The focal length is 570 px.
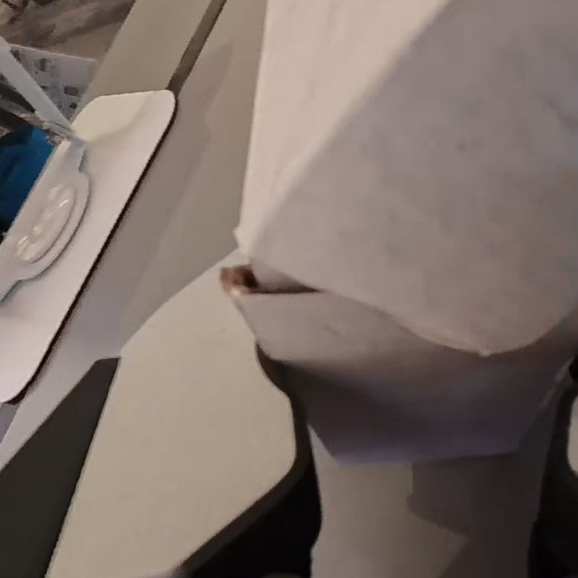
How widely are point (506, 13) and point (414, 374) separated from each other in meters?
0.06

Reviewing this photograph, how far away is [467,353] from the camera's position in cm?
8.8

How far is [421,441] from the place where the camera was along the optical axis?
12.6 cm

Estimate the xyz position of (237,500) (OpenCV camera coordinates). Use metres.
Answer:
(-0.005, 0.025, 0.072)

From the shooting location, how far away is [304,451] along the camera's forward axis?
77mm

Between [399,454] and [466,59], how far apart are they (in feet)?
0.33

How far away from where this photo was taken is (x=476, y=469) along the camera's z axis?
6.27 inches

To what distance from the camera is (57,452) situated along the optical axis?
84mm

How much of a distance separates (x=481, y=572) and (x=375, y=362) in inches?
3.68

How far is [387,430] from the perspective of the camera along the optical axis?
119 millimetres

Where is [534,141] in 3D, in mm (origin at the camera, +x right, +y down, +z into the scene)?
(27, -16, 58)

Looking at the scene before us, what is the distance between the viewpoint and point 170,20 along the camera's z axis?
0.50 meters

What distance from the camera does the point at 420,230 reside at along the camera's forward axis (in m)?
0.07
